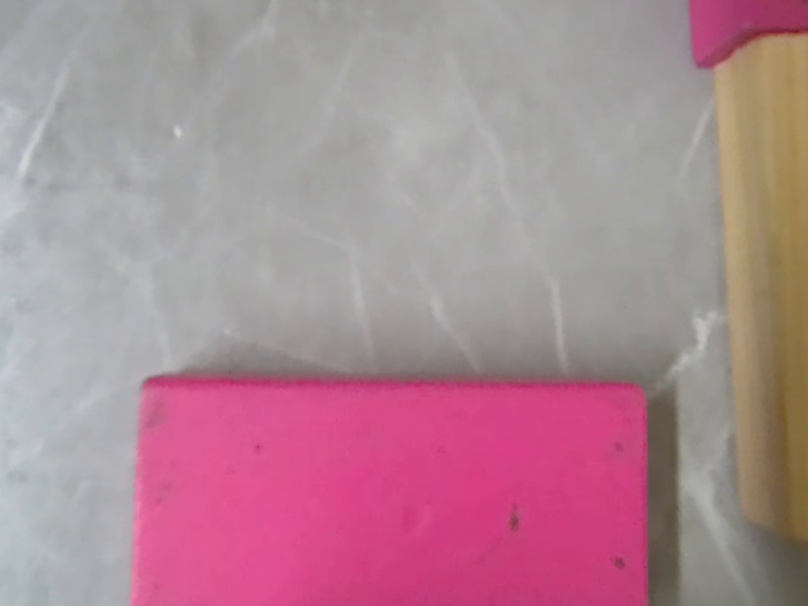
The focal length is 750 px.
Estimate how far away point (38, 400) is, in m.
0.10
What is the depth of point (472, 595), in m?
0.09
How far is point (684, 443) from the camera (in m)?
0.10
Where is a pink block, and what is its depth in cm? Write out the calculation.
Position in the image: (346, 512)
Edge pixels: (136, 514), (645, 514)
Span in the image = 645 - 136 = 509 px
Physical span ≈ 5.9 cm
Distance from the camera = focal length × physical span / span in the image = 750 × 5.9 / 509 = 8.7 cm
